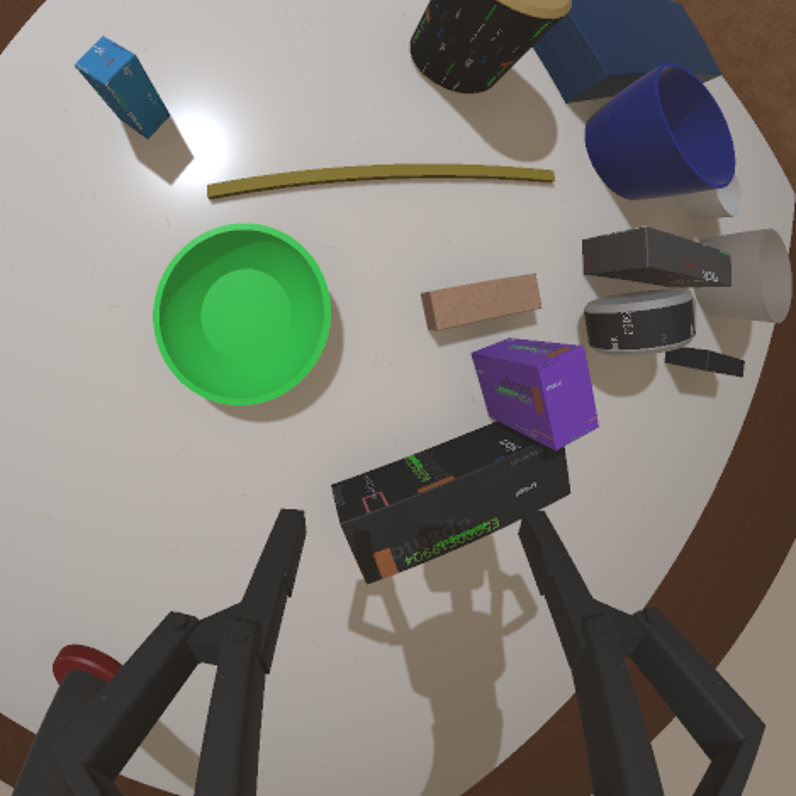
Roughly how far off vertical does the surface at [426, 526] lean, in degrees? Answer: ~90 deg
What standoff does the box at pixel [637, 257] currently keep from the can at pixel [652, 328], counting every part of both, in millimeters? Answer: ~8 mm
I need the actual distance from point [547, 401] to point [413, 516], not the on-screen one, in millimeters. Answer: ~98 mm
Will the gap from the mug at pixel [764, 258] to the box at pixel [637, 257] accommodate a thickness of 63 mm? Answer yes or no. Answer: No
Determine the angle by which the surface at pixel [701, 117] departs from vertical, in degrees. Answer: ~2 deg
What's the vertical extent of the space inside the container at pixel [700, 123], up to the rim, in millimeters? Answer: ~86 mm
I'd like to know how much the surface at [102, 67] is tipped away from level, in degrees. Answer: ~0 deg
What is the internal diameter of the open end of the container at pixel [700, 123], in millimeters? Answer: ~97 mm
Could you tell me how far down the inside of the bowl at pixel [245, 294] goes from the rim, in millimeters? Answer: ~26 mm
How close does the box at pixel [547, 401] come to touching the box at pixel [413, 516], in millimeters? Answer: ~6 mm
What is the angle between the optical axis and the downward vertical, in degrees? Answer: ~17 deg
